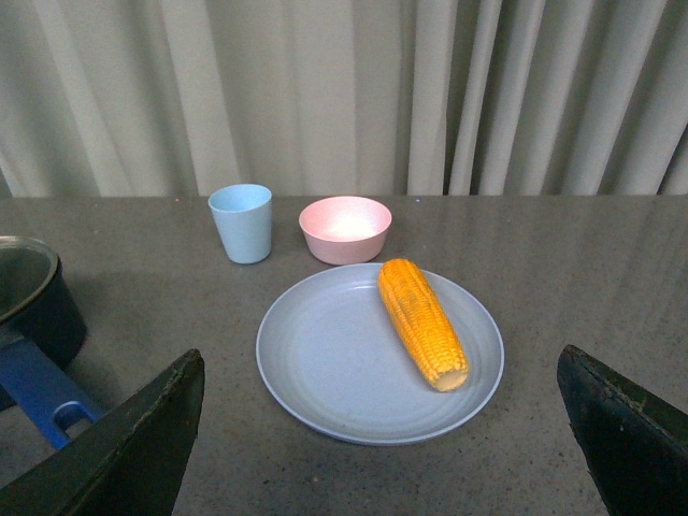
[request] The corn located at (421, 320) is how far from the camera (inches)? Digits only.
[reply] 15.2
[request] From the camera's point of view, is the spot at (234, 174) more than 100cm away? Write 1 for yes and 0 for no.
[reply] 0
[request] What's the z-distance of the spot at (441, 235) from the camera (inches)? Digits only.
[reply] 24.0
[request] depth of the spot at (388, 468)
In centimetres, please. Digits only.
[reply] 32.1
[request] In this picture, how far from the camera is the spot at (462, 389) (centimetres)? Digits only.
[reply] 36.8
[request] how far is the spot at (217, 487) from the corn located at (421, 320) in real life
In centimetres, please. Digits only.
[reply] 21.1
